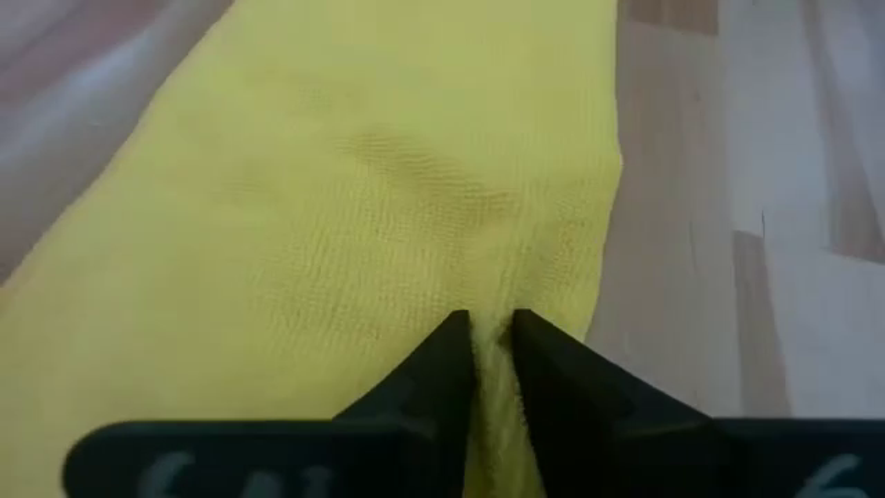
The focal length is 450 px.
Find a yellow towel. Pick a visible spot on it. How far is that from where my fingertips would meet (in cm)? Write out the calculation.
Where the fingertips would meet: pixel (488, 331), depth ≈ 11.0 cm
Yellow towel: pixel (357, 181), depth ≈ 12.2 cm
Ahead = object depth - fingertip depth = 12.2 - 11.0 = 1.2 cm
Right of the fingertips ≈ -3.4 cm
Down from the fingertips ≈ -3.9 cm
Distance = sqrt(ahead^2 + right^2 + down^2) = sqrt(1.2^2 + (-3.4)^2 + (-3.9)^2) = 5.3 cm
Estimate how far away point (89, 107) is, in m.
0.133
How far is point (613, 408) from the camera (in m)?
0.060
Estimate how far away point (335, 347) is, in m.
0.105
